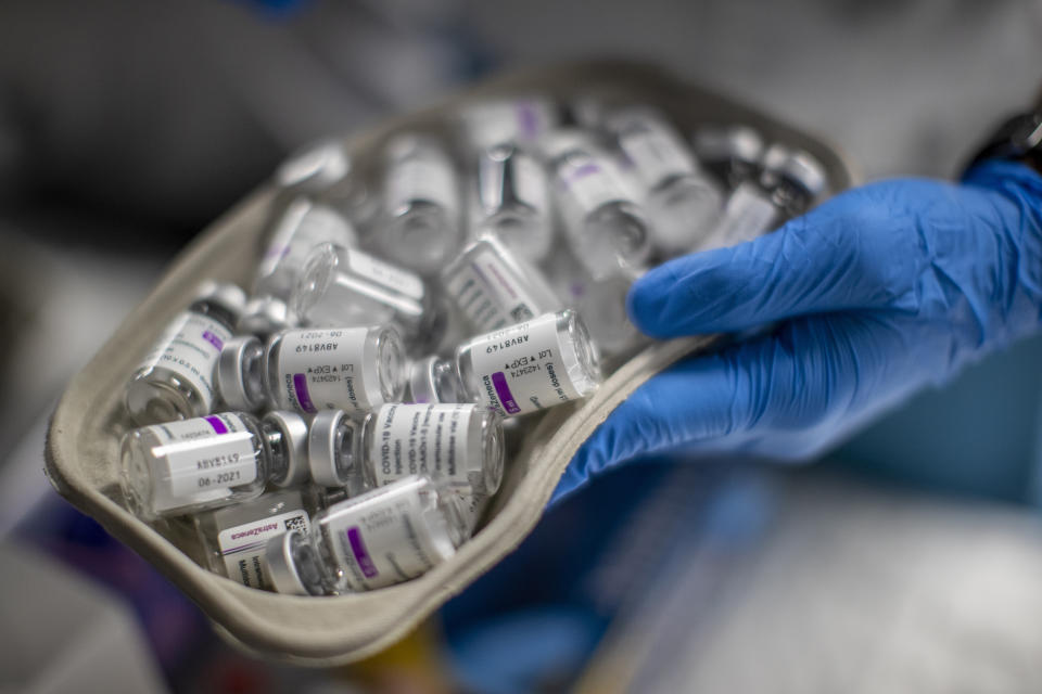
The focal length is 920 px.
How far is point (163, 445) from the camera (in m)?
0.216
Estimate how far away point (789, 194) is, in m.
0.282
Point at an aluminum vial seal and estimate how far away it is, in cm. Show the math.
Pixel: (333, 449)
Edges: (331, 410), (335, 486)
Size in the image = √((335 - 331)² + (486 - 410)²) = 76 px
Real size ≈ 1.9 cm
Distance = focal length · real size / size in the image = 920 · 1.9 / 76 = 23.0 cm
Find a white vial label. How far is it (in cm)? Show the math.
Pixel: (383, 539)
Edges: (340, 563), (426, 516)
Size in the image = √((426 - 340)² + (563 - 516)²) = 98 px
Real size ≈ 2.3 cm
Distance = focal length · real size / size in the image = 920 · 2.3 / 98 = 21.6 cm
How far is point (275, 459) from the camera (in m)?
0.235
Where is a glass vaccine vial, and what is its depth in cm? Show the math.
Pixel: (370, 540)
Edges: (272, 575), (459, 510)
Size in the image = √((459 - 272)² + (575 - 510)²) = 198 px
Real size ≈ 4.6 cm
Distance = focal length · real size / size in the image = 920 · 4.6 / 198 = 21.4 cm
